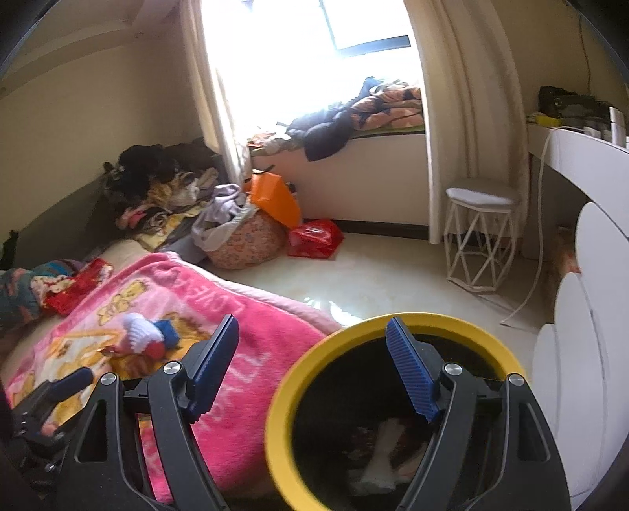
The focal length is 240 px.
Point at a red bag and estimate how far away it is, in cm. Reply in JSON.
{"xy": [317, 238], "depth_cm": 147.5}
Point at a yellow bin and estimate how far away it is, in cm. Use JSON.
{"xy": [462, 343], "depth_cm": 23.3}
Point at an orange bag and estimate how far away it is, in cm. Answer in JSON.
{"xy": [271, 195], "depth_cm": 147.2}
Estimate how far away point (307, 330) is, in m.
0.341
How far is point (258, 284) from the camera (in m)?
1.377
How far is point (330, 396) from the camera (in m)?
0.264
